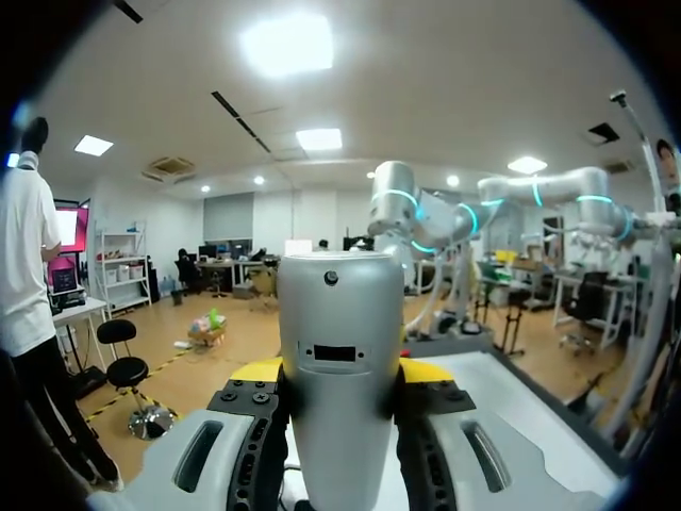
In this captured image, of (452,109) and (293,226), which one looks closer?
(452,109)

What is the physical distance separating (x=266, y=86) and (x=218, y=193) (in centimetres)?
398.6

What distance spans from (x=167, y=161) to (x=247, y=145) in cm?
152.1

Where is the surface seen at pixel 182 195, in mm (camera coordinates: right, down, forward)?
(-4018, -1675, 4292)

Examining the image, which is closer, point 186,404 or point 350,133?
point 186,404

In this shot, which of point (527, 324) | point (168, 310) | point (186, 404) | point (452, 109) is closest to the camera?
point (186, 404)

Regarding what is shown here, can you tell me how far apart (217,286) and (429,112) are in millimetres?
5236

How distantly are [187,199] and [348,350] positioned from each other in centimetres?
619.6

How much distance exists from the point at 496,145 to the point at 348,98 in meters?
2.337

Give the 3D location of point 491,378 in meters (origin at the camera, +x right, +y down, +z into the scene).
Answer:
(0.354, 0.281, 0.414)

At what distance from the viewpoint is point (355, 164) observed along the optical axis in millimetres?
3763

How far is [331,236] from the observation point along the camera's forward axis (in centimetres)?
496.0

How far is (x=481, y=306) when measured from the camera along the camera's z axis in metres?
2.298

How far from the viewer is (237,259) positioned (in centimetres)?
479.4

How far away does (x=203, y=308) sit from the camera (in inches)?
136.30

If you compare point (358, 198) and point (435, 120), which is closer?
point (435, 120)

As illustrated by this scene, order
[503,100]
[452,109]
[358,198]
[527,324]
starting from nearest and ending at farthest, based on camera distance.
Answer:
[503,100]
[452,109]
[527,324]
[358,198]

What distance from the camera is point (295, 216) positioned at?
16.264ft

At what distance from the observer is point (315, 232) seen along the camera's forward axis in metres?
4.964

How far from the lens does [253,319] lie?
123.53 inches

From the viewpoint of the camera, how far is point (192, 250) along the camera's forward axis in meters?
4.781

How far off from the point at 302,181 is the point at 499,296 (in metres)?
4.601

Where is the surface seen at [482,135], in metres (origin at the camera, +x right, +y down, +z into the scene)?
(1.907, -1.786, 2.353)
